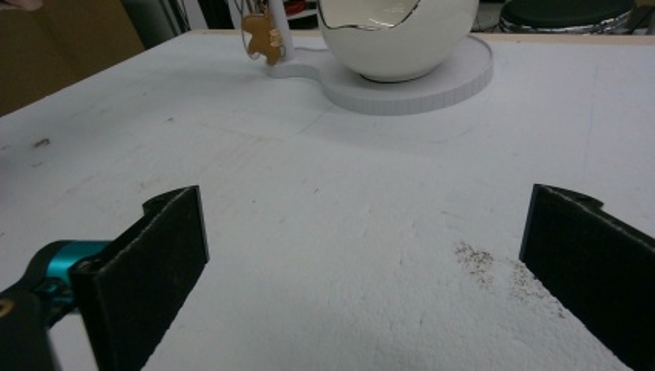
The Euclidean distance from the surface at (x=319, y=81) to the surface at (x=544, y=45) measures 9.1 in.
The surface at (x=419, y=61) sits 10.6 in from the camera.
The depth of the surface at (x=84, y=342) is 6.9 in.
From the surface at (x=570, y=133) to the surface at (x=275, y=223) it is 8.2 in.
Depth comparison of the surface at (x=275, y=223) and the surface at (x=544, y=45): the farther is the surface at (x=544, y=45).
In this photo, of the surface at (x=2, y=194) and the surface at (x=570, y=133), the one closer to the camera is the surface at (x=570, y=133).
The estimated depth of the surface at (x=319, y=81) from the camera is 14.3 in.
